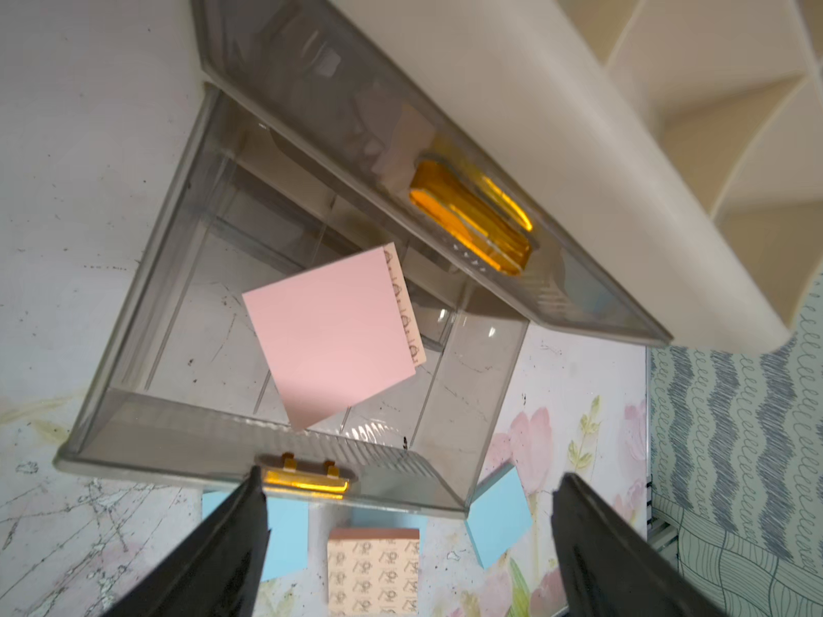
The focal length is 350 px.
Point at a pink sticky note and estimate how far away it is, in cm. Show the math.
Pixel: (323, 315)
Opposite edges: (311, 270), (357, 402)
Apparent size = √((357 − 311)² + (402 − 270)²) = 140 px
Real size ≈ 7.5 cm
Depth = focal length × real size / apparent size = 350 × 7.5 / 140 = 18.8 cm
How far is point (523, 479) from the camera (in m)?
0.41
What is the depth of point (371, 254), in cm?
19.2
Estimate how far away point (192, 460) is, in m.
0.14
